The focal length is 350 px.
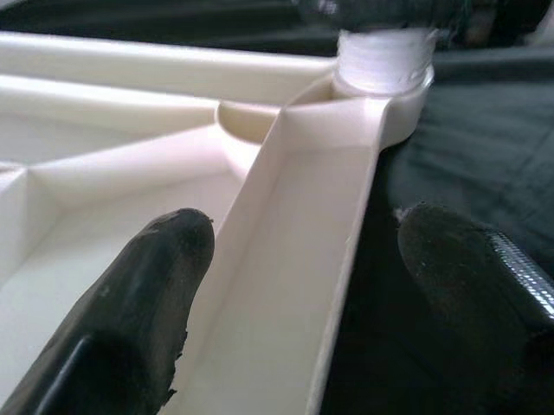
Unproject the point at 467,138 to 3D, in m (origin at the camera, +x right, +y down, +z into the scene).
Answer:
(0.125, -0.045, 0.234)

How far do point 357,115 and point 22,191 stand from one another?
195mm

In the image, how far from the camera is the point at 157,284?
65 mm

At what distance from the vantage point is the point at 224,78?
0.239 m

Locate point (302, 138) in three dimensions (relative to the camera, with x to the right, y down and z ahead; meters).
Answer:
(0.014, -0.042, 0.220)

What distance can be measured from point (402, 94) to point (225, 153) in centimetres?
10.8

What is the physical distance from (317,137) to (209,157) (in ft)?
0.223

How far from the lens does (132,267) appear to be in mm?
66

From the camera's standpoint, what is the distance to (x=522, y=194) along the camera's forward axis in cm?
20.0

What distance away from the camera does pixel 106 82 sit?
26.2 centimetres

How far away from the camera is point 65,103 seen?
246 mm

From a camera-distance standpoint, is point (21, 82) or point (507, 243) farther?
point (21, 82)

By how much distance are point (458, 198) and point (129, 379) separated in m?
0.196

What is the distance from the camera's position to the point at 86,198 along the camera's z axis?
0.687 ft

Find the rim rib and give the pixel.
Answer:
(351,247)

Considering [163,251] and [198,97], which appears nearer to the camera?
[163,251]

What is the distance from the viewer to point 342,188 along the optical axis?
196 mm
